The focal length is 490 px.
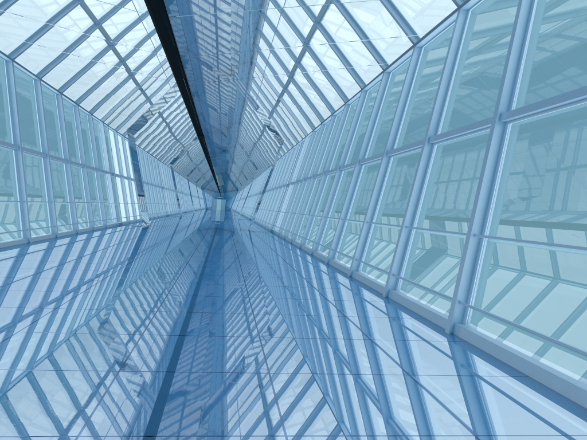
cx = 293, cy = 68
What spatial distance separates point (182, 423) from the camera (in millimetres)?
2530

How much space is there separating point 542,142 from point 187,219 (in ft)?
92.7

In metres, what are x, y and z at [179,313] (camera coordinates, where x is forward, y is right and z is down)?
(5.03, -1.18, 2.54)

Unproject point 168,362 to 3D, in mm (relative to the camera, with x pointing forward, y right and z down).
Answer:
(3485, -899, 2109)

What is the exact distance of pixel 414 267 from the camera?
26.7 metres

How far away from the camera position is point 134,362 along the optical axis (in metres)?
3.45

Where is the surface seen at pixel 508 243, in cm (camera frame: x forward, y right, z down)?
(3385, 1497, 1221)

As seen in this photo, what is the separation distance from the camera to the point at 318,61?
10.1m

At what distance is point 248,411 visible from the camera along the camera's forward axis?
272 centimetres

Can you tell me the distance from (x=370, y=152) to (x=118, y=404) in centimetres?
2482

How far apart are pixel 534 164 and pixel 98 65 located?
36.4 m

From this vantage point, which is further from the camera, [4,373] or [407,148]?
[407,148]

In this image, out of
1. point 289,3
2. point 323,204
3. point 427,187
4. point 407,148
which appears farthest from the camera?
point 427,187

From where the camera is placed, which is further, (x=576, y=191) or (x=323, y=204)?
(x=576, y=191)

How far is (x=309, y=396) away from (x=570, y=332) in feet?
138

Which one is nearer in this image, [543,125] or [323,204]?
[323,204]

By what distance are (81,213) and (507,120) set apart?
98.4 ft

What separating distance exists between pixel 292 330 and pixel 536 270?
122ft

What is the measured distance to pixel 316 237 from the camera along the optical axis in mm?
12532

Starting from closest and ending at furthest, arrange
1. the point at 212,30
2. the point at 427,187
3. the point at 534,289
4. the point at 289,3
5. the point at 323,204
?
1. the point at 289,3
2. the point at 212,30
3. the point at 323,204
4. the point at 427,187
5. the point at 534,289

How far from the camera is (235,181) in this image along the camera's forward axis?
5997 centimetres

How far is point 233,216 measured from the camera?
169 feet

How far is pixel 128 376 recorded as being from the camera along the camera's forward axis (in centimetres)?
316
